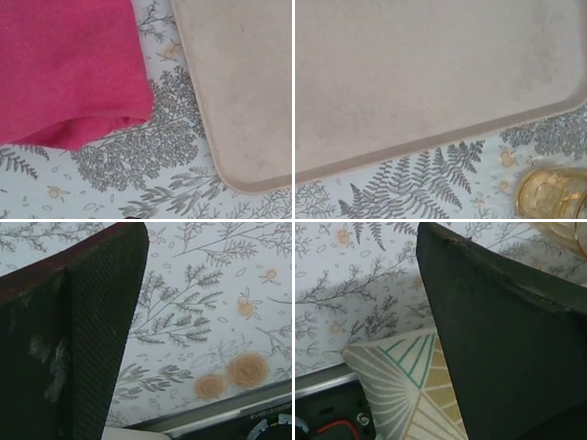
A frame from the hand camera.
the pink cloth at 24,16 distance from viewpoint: 31.4 cm.
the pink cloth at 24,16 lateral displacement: Left by 18.7 cm.
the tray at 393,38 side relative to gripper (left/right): Right.
